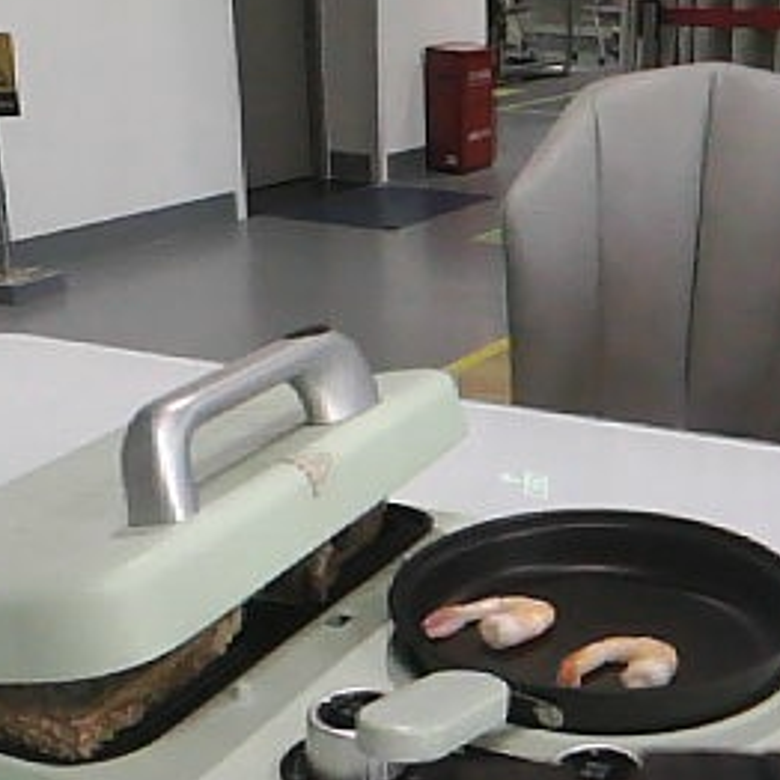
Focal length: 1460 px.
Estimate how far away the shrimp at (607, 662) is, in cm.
54.1
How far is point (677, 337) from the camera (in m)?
1.885
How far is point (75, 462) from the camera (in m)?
0.607
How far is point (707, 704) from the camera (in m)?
0.502
